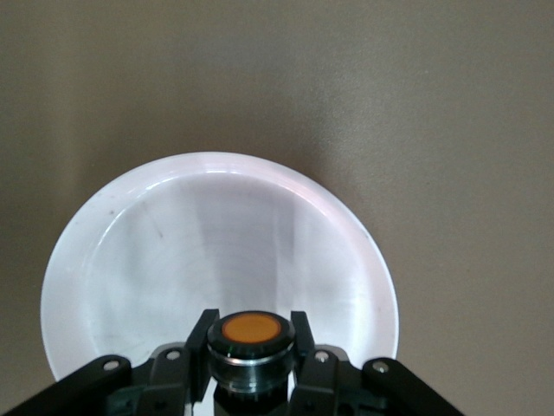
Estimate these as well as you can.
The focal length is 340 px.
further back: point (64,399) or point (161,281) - point (161,281)
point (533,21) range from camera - 16 centimetres
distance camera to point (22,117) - 17 centimetres
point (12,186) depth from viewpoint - 18 centimetres
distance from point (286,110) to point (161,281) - 11 centimetres
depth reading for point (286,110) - 17 centimetres
